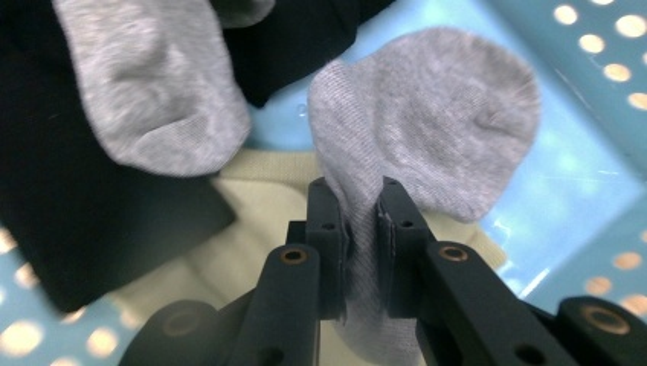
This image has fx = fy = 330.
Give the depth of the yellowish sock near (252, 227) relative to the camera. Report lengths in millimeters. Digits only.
144
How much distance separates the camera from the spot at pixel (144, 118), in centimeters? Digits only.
12.9
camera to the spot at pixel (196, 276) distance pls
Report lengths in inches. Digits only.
5.5
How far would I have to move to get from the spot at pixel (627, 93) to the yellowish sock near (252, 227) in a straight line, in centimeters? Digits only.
16.0
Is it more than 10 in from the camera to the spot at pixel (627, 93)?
no
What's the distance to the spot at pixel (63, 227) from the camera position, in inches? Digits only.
4.4
